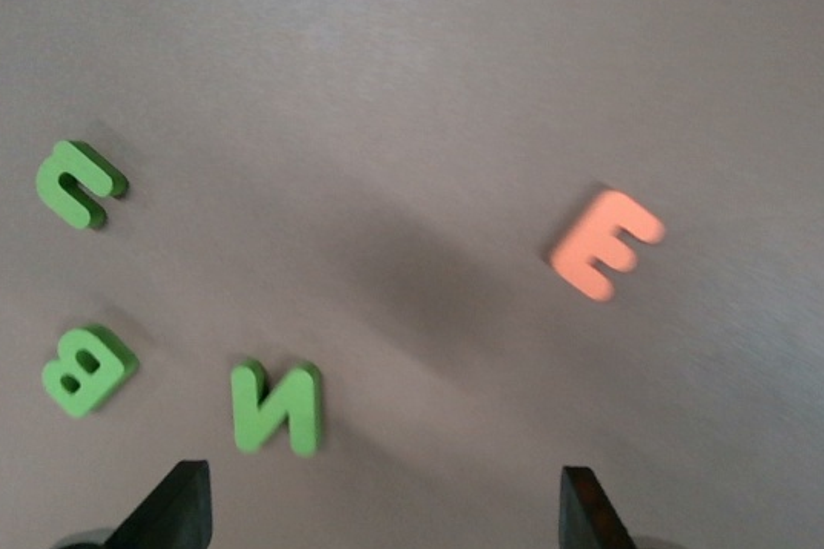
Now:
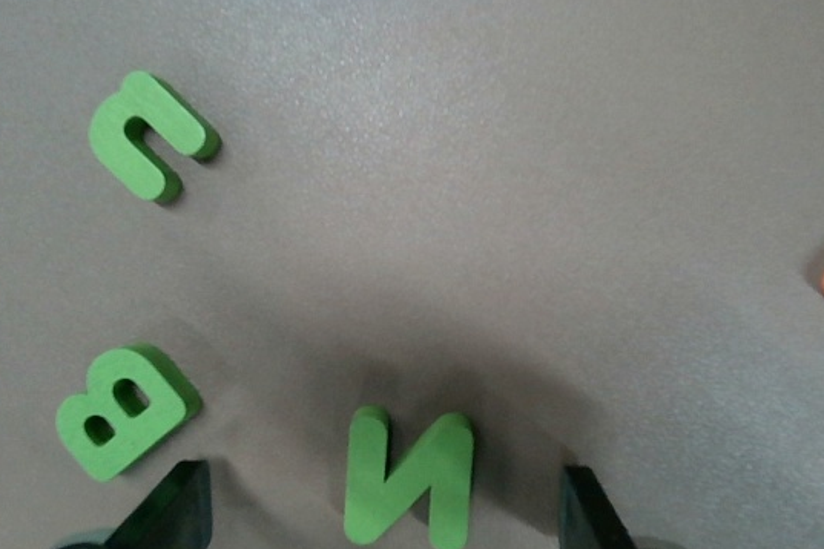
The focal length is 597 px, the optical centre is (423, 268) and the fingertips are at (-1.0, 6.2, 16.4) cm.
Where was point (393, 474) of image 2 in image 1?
[263, 406]
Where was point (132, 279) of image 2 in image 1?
[81, 281]
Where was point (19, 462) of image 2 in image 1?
[25, 407]
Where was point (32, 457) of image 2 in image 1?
[33, 404]
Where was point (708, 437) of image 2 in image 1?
[483, 374]
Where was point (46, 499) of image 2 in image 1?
[45, 430]
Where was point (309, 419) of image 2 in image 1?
[208, 367]
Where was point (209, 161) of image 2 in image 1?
[122, 197]
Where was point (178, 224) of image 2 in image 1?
[106, 242]
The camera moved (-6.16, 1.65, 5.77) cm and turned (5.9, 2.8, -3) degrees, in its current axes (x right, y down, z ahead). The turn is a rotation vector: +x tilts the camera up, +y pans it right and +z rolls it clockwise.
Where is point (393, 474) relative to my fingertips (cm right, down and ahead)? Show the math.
Match in image 1: (263, 406)
Lens distortion: small
Corrected for the turn = (263, 406) rotated by (-5.9, -2.8, 3) degrees = (217, 465)
Shift in x = 217 - 393 = -176 px
Pixels from centre = 217 - 423 = -206 px
Depth = (focal length * move right - pixels from centre * move ahead) / shift = (597 * (-6.16) - (-206) * 5.77) / (-176) = (-3677.52 - (-1188.62)) / (-176) = -2488.9 / (-176) = 14.1 cm
Right of the camera = (x - centre x) * depth / focal length = (393 - 423) * 14.1 / 597 = -0.7 cm
Down from the camera = (y - centre y) * depth / focal length = (474 - 268) * 14.1 / 597 = 4.9 cm
From the fingertips = (right, down, depth) - fingertips = (-0.7, 4.9, 14.1) - (-1.0, 6.2, 16.4) = (0.3, -1.3, -2.3) cm
Between the fingers? maybe
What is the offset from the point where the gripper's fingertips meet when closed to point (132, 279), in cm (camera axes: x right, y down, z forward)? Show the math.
Match in image 1: (81, 281)
Lens distortion: small
Corrected for the turn = (81, 281) rotated by (-5.9, -2.8, 3) degrees = (37, 325)
Shift in x = 37 - 132 = -95 px
Pixels from centre = 37 - 423 = -386 px
Depth = (focal length * move right - pixels from centre * move ahead) / shift = (597 * (-6.16) - (-386) * 5.77) / (-95) = (-3677.52 - (-2227.22)) / (-95) = -1450.3 / (-95) = 15.3 cm
Right of the camera = (x - centre x) * depth / focal length = (132 - 423) * 15.3 / 597 = -7.5 cm
Down from the camera = (y - centre y) * depth / focal length = (279 - 268) * 15.3 / 597 = 0.3 cm
From the fingertips = (right, down, depth) - fingertips = (-7.5, 0.3, 15.3) - (-1.0, 6.2, 16.4) = (-6.5, -5.9, -1.1) cm
Between the fingers? no
